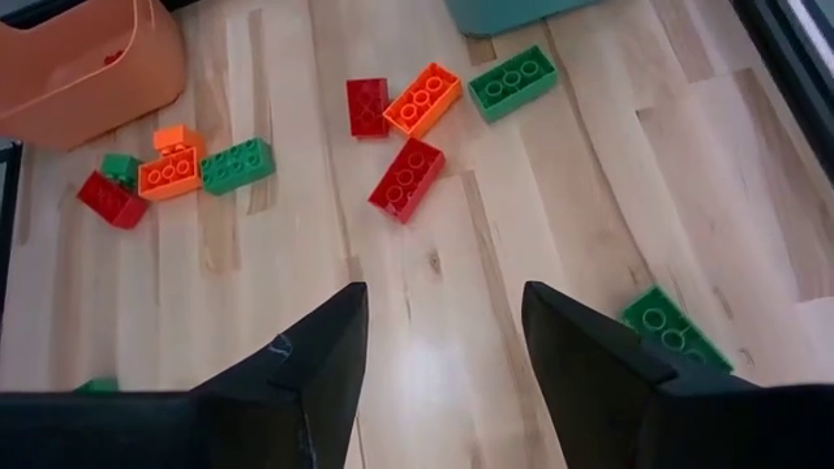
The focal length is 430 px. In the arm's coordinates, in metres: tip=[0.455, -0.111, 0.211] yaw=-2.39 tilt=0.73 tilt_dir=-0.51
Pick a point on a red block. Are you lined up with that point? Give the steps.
Red block: at (398, 194)
Spot straight below the gripper: (510, 351)
Error right in the picture: about -0.078 m
Error up in the picture: about 0.121 m
Picture right, in the arm's axes = (cos(yaw), sin(yaw)) = (cos(-2.39), sin(-2.39)) = (-0.731, -0.683)
Picture up, in the arm's axes = (-sin(yaw), cos(yaw)) = (0.683, -0.731)
Move = error right * picture right + error up * picture up = -0.078 * (-0.731, -0.683) + 0.121 * (0.683, -0.731) = (0.140, -0.035) m
New position = tip + move = (0.455, -0.111) + (0.140, -0.035) = (0.595, -0.146) m
Distance to move = sqrt(0.140^2 + (-0.035)^2) = 0.144 m
Lined up (within 0.02 m)? 0.144 >= 0.02, so no
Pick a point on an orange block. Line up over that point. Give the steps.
Orange block: at (430, 95)
Spot straight below the gripper: (510, 351)
Error right in the picture: about -0.049 m
Error up in the picture: about 0.206 m
Picture right, in the arm's axes = (cos(yaw), sin(yaw)) = (cos(-2.39), sin(-2.39)) = (-0.731, -0.683)
Picture up, in the arm's axes = (-sin(yaw), cos(yaw)) = (0.683, -0.731)
Move = error right * picture right + error up * picture up = -0.049 * (-0.731, -0.683) + 0.206 * (0.683, -0.731) = (0.177, -0.117) m
New position = tip + move = (0.455, -0.111) + (0.177, -0.117) = (0.632, -0.228) m
Distance to move = sqrt(0.177^2 + (-0.117)^2) = 0.212 m
Lined up before the move (within 0.02 m)? 0.212 >= 0.02, so no
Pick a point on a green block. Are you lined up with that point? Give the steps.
Green block: at (519, 80)
Spot straight below the gripper: (510, 351)
Error right in the picture: about 0.024 m
Error up in the picture: about 0.206 m
Picture right, in the arm's axes = (cos(yaw), sin(yaw)) = (cos(-2.39), sin(-2.39)) = (-0.731, -0.683)
Picture up, in the arm's axes = (-sin(yaw), cos(yaw)) = (0.683, -0.731)
Move = error right * picture right + error up * picture up = 0.024 * (-0.731, -0.683) + 0.206 * (0.683, -0.731) = (0.123, -0.167) m
New position = tip + move = (0.455, -0.111) + (0.123, -0.167) = (0.578, -0.278) m
Distance to move = sqrt(0.123^2 + (-0.167)^2) = 0.207 m
Lined up (within 0.02 m)? 0.207 >= 0.02, so no
